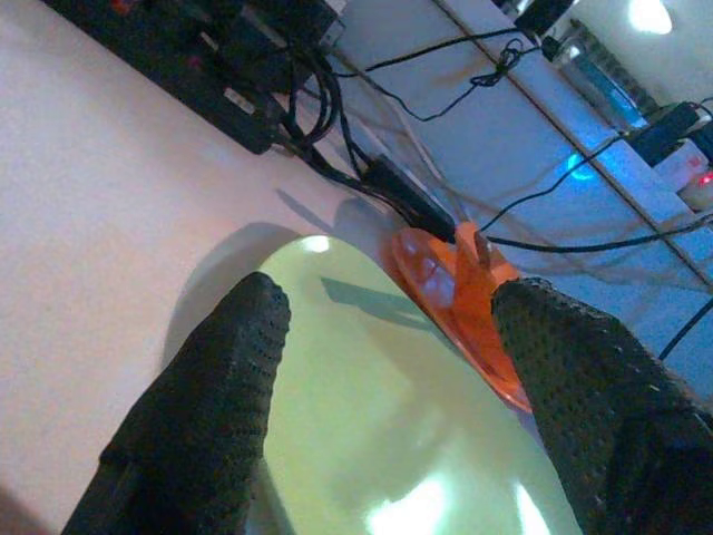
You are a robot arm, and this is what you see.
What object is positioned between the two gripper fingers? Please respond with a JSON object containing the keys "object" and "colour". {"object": "dish", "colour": "pale yellow-green"}
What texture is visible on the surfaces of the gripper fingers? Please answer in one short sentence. The gripper fingers have a dimpled, grid-like texture.
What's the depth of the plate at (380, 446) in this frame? Roughly 211mm
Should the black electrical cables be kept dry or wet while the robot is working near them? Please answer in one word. Dry
